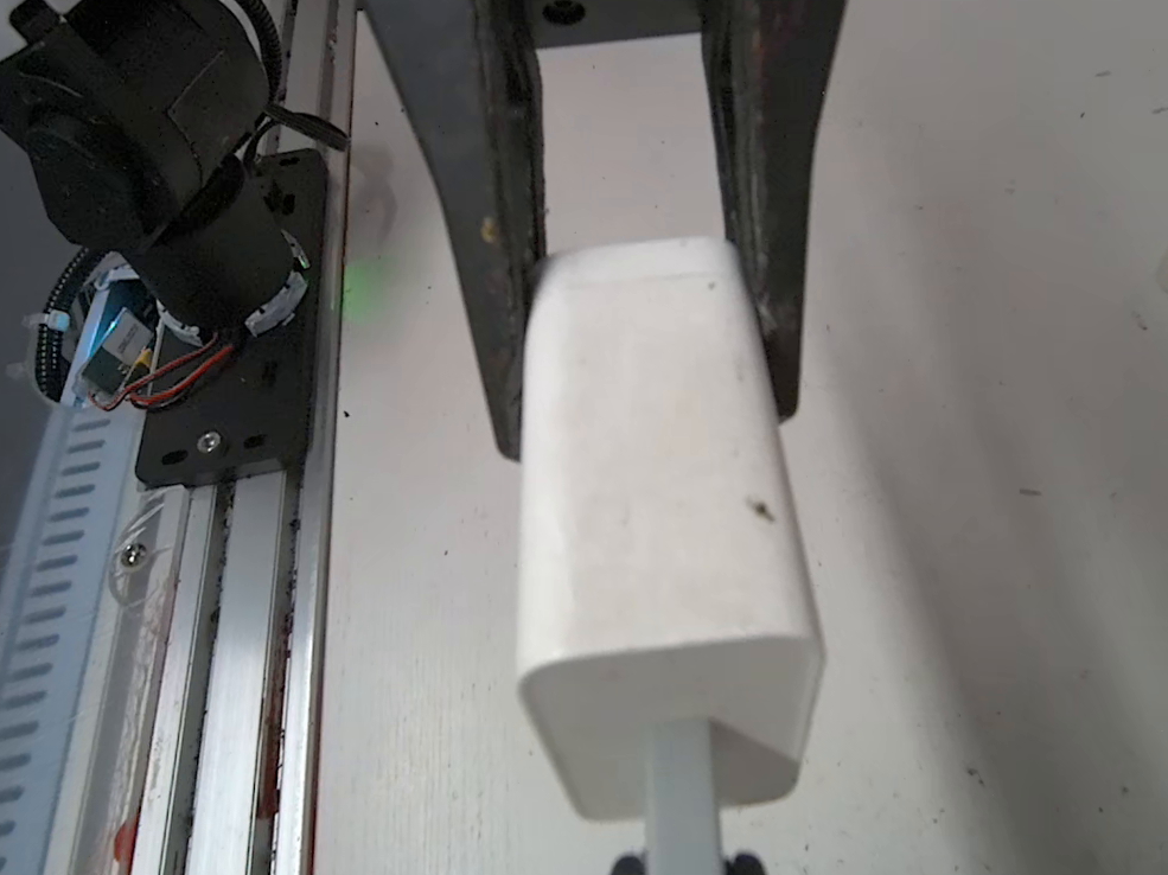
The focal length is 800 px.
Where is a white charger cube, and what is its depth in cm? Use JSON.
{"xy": [663, 568], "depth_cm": 8.0}
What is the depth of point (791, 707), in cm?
8.6
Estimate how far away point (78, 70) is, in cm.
26.9
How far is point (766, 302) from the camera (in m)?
0.105
